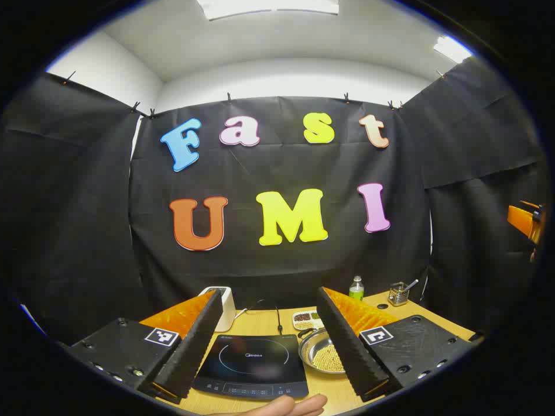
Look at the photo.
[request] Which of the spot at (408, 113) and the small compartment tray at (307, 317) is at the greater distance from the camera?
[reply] The spot at (408, 113) lies farther out.
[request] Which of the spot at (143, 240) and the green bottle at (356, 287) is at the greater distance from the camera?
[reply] The spot at (143, 240) lies farther out.
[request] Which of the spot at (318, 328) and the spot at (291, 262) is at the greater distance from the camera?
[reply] The spot at (291, 262) lies farther out.
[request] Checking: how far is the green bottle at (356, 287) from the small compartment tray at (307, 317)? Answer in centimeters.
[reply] They're about 24.5 cm apart.
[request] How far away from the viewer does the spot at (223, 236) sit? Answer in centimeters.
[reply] It's roughly 86.7 cm from the lens.
